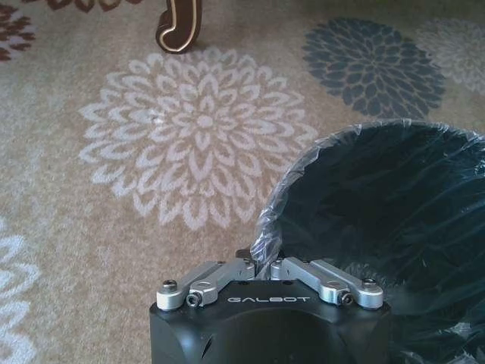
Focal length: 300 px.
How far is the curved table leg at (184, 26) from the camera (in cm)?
65.1
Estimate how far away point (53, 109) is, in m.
0.55
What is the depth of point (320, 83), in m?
0.69
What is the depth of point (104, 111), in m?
0.56
